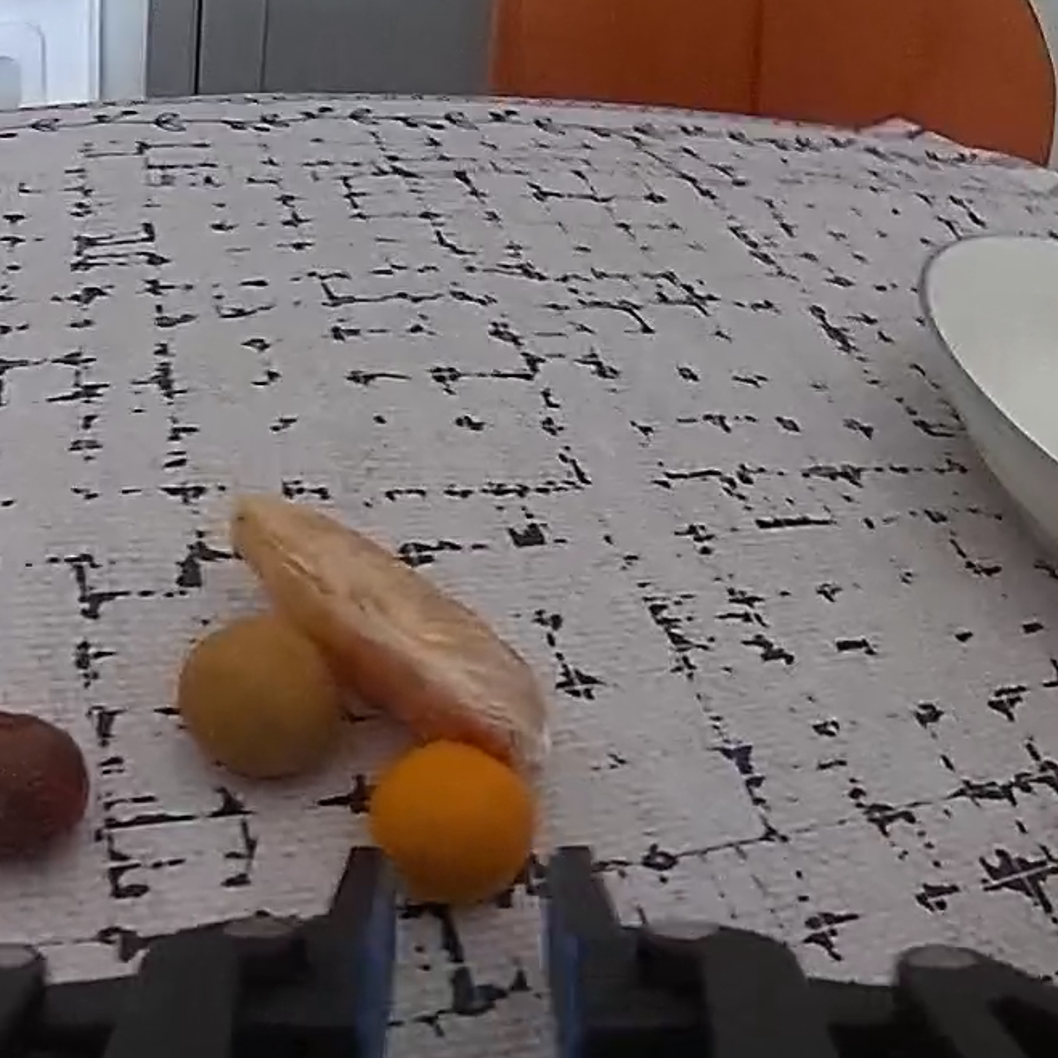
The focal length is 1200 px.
> Treating the image as a 2D array with row 0 at the bottom, is the small round orange fruit at pixel x=453, y=819 in a lower-numbered row than the pale pomelo segment?
yes
> To widen the gap between the small round orange fruit at pixel x=453, y=819 and the tan round fruit at pixel x=260, y=699 by moving only the tan round fruit at pixel x=260, y=699, should it be shoved left or right in the image?
left
> To set a cup down as far from the brown-red fruit at pixel x=8, y=784 as possible, which side of the image should it go on, right or left?
right
> To help a person at the camera spot the tan round fruit at pixel x=260, y=699, should I tell them it's left or right of the brown-red fruit at pixel x=8, y=784?
right
